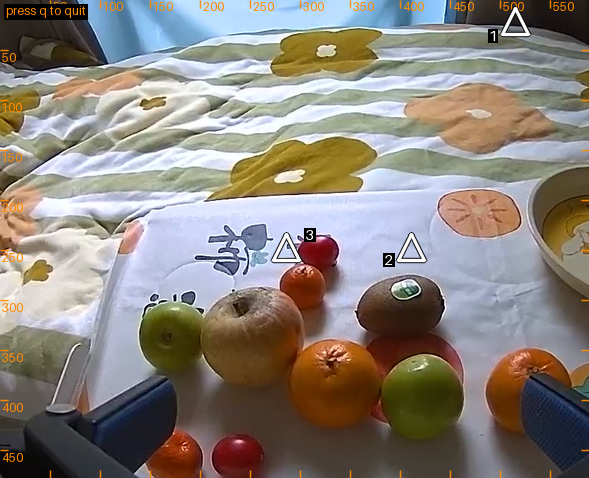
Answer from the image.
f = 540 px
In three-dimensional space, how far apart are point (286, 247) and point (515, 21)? About 1367 mm.
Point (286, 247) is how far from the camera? Maybe 491 mm.
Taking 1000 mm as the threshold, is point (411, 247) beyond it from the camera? no
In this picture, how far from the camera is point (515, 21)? The camera is 1460 mm from point (515, 21).
